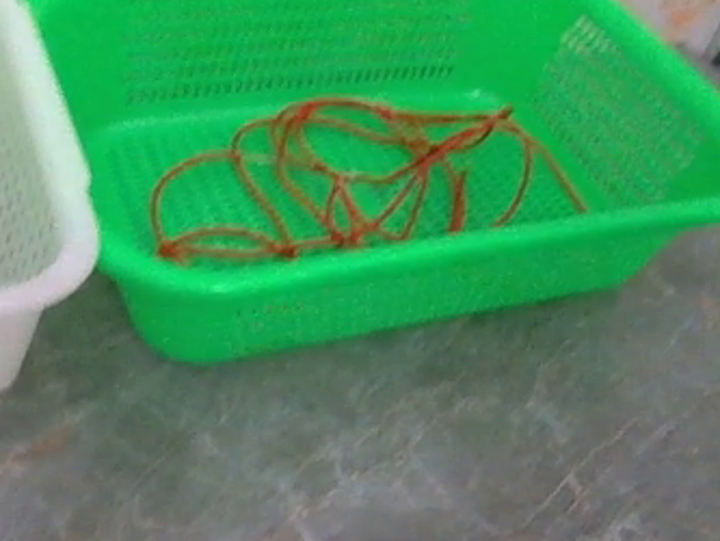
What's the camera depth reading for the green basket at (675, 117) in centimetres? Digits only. 52.2
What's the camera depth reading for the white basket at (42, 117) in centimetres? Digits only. 36.3
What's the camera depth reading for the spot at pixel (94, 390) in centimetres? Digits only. 39.3
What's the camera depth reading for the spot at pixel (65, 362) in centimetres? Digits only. 40.1
